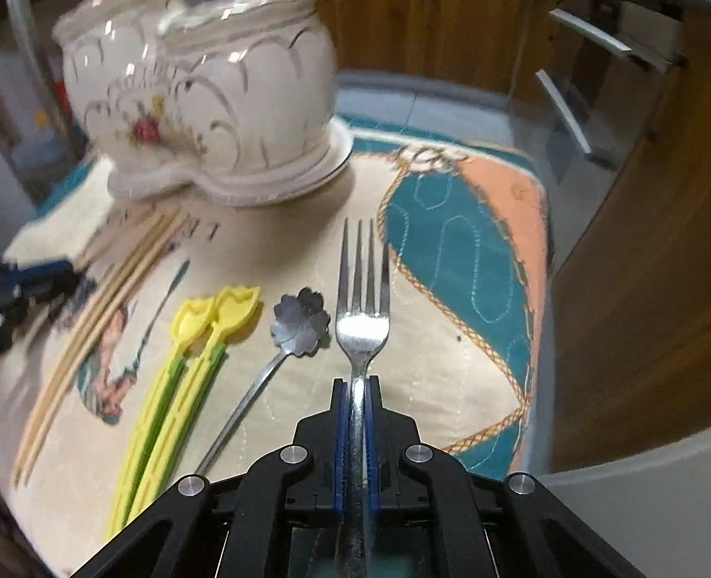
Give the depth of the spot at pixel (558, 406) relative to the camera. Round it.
The depth is 48 centimetres.
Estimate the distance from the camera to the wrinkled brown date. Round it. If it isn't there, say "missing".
missing
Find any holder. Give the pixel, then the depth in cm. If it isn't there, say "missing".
(228, 99), 12 centimetres
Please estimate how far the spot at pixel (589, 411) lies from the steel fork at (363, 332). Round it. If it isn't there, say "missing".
Just about 45 centimetres.
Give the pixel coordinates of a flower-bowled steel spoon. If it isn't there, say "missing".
(298, 325)
